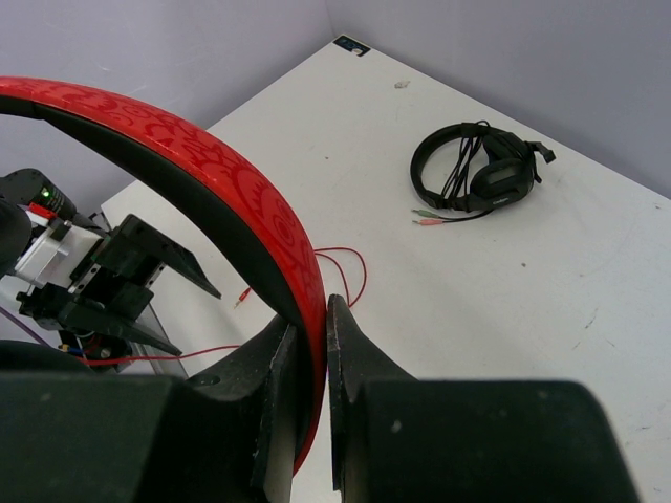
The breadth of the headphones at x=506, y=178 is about 201 millimeters.
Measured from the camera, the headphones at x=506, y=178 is 587 millimeters away.
